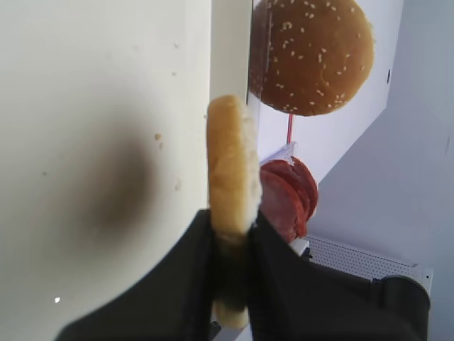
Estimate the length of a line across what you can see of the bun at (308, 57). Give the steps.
True span ≈ 8.0 cm
Opposite edges: (251, 57), (373, 57)
Span in pixels = 373 − 251 = 122 px
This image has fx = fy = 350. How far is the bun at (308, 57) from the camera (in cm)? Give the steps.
Depth = focal length × true span ÷ span in pixels = 350 × 8.0 ÷ 122 = 23.0 cm
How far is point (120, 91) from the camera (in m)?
0.162
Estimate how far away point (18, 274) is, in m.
0.133
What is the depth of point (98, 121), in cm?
15.3
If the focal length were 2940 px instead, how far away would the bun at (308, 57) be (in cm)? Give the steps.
Depth = focal length × true span ÷ span in pixels = 2940 × 8.0 ÷ 122 = 192.8 cm
